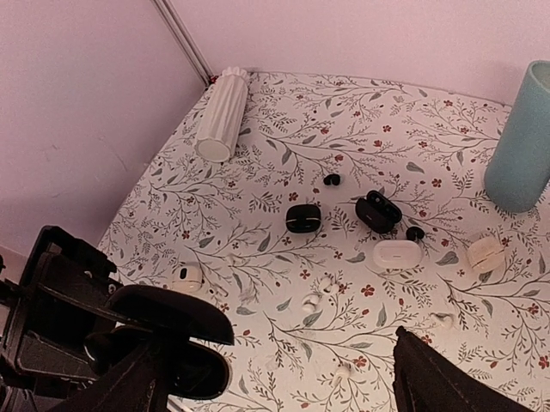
Query: need width of the white ribbed cylinder at 222,116
(in cm) Reply in plain English.
Result: 7.6 cm
Query: Could you estimate how far the black earbud at 415,233 is from the camera (cm)? Reply in plain English.
Result: Around 37.6 cm.
